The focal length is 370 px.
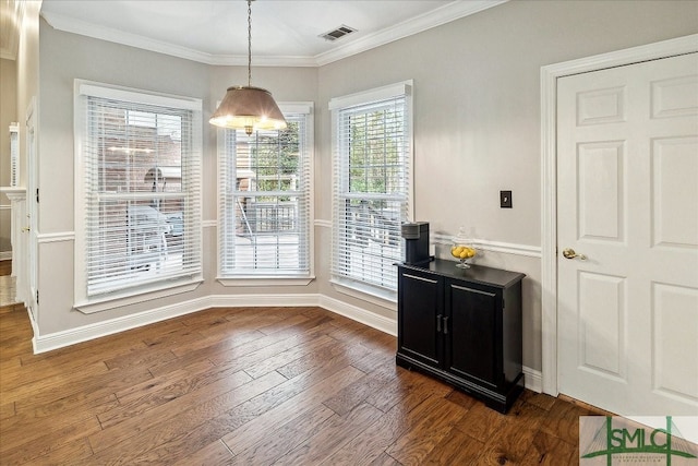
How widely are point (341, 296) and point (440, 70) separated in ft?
7.78

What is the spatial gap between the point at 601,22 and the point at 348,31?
1960 millimetres

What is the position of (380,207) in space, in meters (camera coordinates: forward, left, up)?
(3.56, -0.30, 0.24)

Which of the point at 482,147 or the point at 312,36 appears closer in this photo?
the point at 482,147

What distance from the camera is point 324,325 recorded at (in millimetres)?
3695

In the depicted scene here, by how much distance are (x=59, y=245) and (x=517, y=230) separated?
3.69 metres

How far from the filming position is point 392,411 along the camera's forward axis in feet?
7.57

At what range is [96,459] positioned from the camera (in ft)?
6.23

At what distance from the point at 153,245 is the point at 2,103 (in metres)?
5.10

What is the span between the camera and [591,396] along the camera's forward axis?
7.75 ft

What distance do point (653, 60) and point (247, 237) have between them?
3641 mm

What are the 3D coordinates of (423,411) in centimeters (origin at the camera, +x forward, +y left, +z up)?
(231, -46, -110)

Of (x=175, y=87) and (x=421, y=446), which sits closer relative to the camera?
(x=421, y=446)

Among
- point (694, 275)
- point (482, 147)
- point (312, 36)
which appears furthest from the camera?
point (312, 36)

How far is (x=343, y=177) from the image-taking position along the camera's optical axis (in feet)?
12.8

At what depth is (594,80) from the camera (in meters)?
2.23

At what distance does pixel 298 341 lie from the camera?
131 inches

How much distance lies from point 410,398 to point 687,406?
150 cm

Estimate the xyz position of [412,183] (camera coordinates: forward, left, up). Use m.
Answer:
(3.22, -0.55, 0.42)

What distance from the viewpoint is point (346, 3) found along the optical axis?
287 cm

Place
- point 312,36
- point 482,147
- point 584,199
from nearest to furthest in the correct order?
1. point 584,199
2. point 482,147
3. point 312,36

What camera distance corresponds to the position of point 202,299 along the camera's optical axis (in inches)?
163

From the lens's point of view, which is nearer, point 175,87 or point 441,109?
point 441,109
